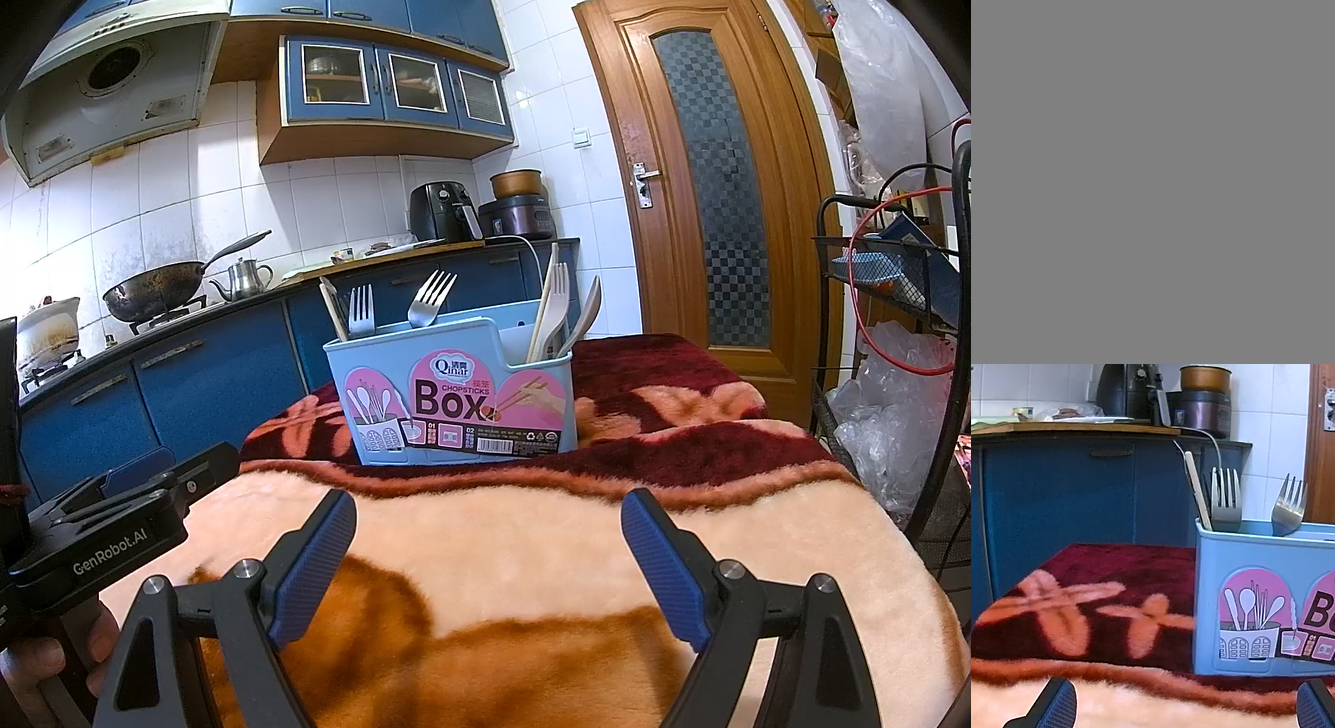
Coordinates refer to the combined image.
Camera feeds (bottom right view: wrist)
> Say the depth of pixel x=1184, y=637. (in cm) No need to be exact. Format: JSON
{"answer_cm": 31}
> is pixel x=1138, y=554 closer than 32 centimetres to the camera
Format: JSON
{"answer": false}
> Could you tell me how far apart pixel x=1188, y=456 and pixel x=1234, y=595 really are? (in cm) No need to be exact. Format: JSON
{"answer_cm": 10}
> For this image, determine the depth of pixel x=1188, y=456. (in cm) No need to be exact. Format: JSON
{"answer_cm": 26}
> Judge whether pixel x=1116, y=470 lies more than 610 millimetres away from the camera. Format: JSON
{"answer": true}
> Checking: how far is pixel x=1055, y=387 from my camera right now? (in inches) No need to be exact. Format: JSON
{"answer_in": 51}
